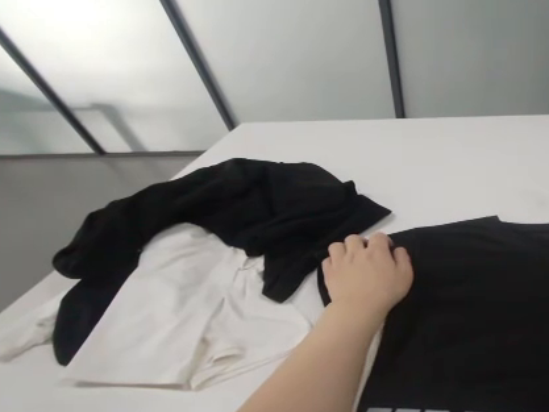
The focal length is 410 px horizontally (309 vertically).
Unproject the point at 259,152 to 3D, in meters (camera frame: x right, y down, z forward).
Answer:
(-0.021, -0.151, 0.940)

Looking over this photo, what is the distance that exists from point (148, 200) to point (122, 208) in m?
0.039

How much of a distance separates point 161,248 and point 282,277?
183mm

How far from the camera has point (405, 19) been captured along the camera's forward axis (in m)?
1.820

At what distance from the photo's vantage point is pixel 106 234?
656mm

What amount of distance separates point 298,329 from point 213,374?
105 millimetres

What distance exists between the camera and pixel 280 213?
69.6 cm

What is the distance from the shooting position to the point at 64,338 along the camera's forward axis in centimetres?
58.8

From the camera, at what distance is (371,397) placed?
1.262ft

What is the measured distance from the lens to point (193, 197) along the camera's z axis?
0.734 metres

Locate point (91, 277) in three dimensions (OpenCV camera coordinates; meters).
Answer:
(-0.227, 0.128, 0.643)

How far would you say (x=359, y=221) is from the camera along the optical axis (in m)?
0.647

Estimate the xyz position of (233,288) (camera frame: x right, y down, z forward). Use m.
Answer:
(-0.049, 0.147, 0.591)

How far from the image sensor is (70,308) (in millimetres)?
625

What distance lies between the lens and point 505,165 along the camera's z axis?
26.77 inches

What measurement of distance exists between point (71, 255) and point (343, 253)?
1.261 feet
